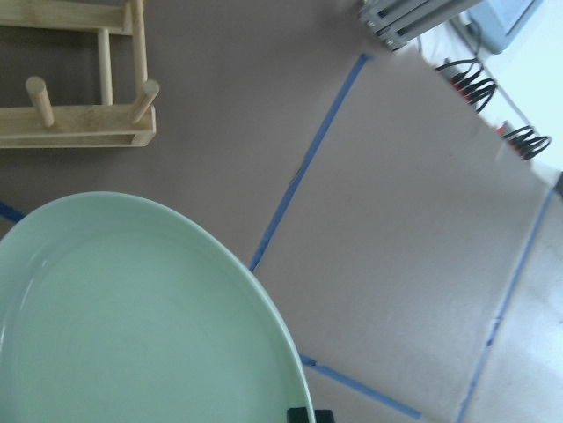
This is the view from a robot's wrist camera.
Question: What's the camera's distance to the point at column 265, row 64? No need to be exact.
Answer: The point at column 265, row 64 has a depth from the camera of 44 centimeters.

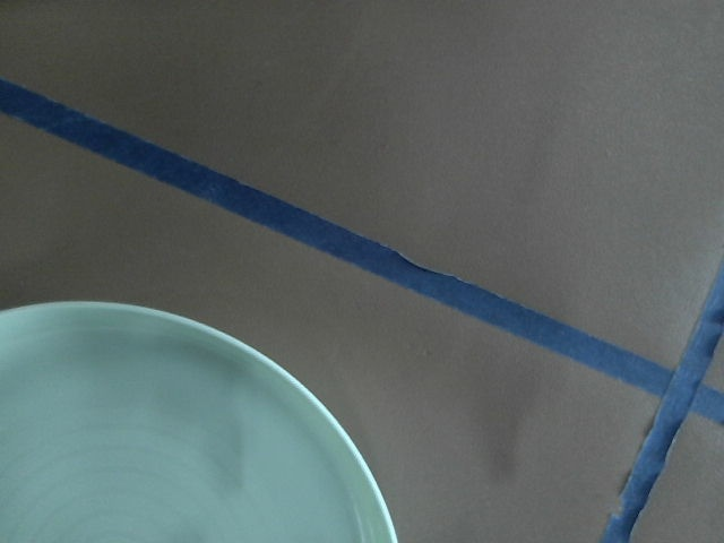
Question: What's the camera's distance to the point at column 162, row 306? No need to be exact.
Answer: The point at column 162, row 306 has a depth from the camera of 17 centimeters.

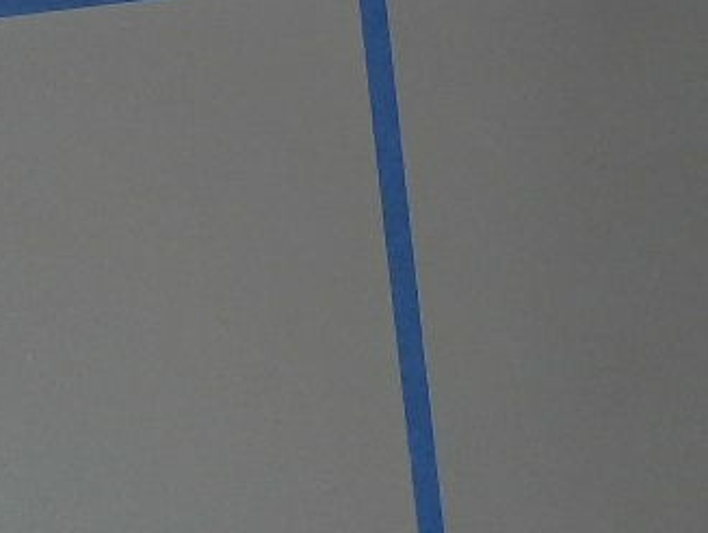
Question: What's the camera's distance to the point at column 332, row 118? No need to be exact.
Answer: The point at column 332, row 118 has a depth from the camera of 38 centimeters.

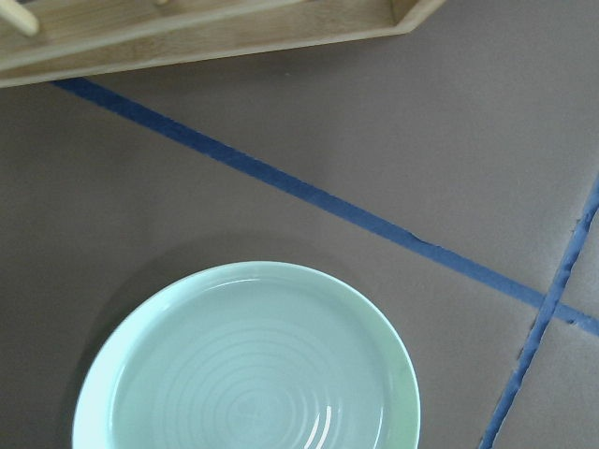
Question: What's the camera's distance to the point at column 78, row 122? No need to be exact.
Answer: The point at column 78, row 122 has a depth from the camera of 23 centimeters.

